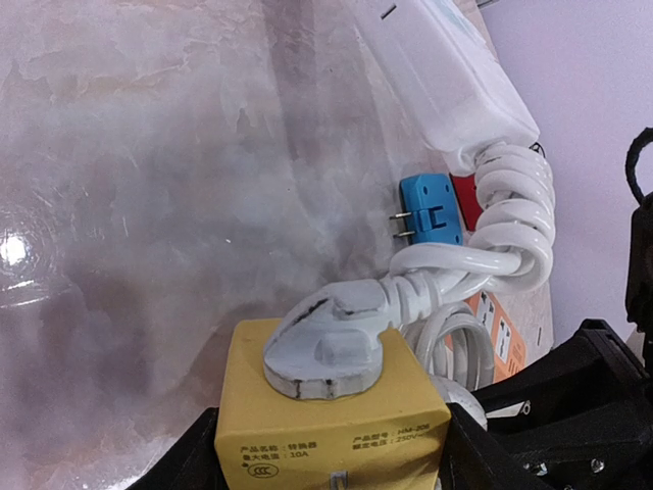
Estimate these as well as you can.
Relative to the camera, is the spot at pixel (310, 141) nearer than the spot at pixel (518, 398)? no
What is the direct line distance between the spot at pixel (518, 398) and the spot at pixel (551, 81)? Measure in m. 0.645 m
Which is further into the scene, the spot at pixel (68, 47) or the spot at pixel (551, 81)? the spot at pixel (551, 81)
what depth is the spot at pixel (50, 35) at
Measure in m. 0.100 m
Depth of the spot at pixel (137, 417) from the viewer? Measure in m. 0.116 m
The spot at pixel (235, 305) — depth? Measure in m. 0.153 m
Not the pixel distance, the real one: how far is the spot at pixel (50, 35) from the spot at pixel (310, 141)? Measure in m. 0.145 m
